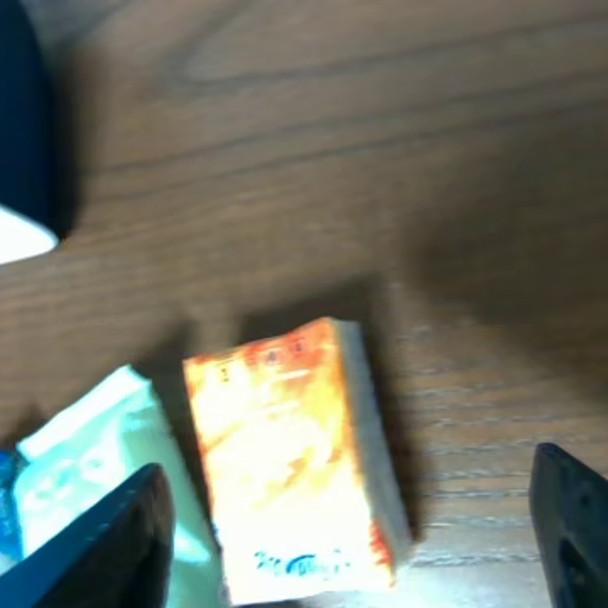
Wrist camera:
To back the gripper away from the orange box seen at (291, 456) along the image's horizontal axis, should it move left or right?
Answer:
right
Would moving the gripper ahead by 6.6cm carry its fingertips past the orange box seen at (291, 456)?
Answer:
yes
